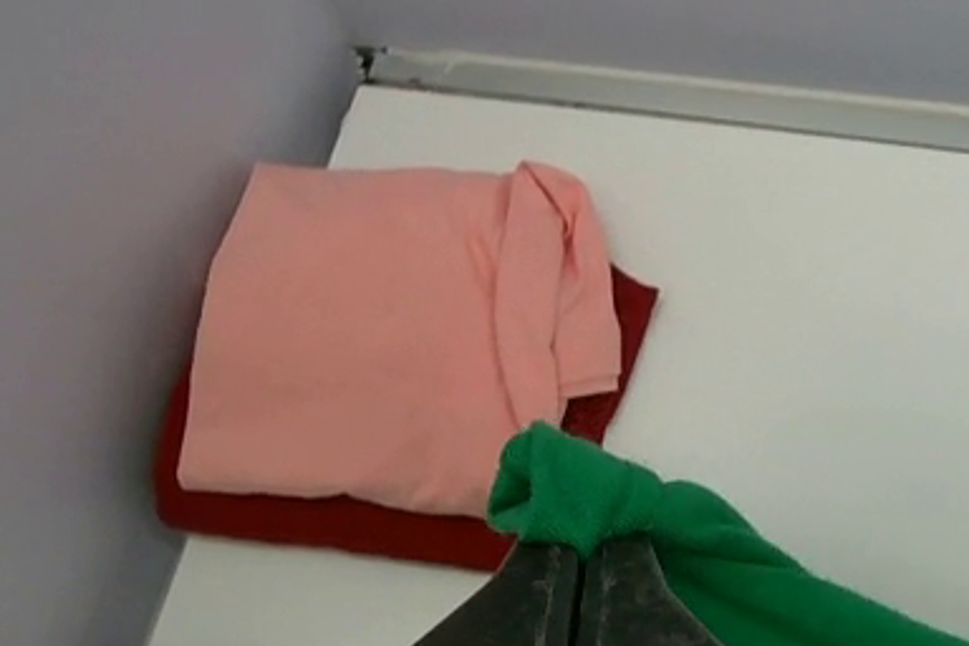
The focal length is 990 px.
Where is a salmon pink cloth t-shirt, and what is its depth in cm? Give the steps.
Position in the image: (405, 316)
Endpoints: (202, 310), (619, 351)
Apparent size = √((619 - 202)² + (351 - 310)²) = 419 px
Physical size ≈ 23.3 cm
Depth = focal length × physical size / apparent size = 990 × 23.3 / 419 = 55.1 cm
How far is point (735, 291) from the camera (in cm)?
59.6
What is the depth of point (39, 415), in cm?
48.3
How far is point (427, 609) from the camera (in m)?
0.538
